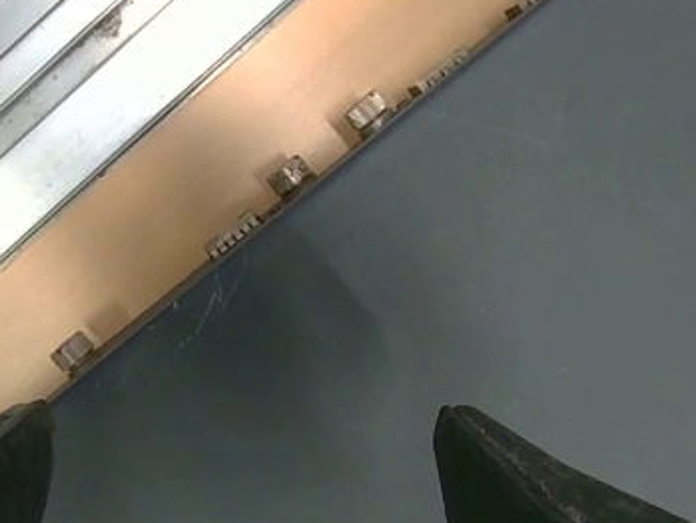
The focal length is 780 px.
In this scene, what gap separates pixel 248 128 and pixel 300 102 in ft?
0.050

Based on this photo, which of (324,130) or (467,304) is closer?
(467,304)

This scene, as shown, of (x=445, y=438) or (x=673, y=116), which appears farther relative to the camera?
(x=673, y=116)

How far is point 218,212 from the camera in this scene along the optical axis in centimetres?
20.8

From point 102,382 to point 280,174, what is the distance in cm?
6.4

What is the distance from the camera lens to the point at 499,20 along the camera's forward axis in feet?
0.701

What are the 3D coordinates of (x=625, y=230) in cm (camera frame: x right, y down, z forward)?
(6.0, -0.6, 17.8)

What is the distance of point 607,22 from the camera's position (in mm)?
174

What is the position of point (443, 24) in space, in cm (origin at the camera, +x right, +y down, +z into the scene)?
(2.4, -6.1, 21.2)

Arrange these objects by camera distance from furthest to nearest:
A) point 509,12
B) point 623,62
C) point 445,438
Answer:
point 509,12, point 623,62, point 445,438

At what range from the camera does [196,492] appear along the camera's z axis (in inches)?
6.72

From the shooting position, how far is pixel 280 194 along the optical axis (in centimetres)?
18.8

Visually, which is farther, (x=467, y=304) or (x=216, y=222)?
(x=216, y=222)

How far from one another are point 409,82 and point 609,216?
65mm

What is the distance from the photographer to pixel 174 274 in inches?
8.16

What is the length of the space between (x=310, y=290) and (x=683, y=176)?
85 millimetres

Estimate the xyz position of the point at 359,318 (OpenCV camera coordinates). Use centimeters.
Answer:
(0.2, 1.3, 17.2)

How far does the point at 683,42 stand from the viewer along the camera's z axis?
6.93 inches

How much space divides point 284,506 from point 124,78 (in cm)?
12.6

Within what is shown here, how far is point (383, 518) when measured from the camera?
0.178m

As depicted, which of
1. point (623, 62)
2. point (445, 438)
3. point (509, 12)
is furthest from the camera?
point (509, 12)

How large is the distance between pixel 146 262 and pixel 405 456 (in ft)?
0.280

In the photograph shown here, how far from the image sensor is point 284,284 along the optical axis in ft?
0.555
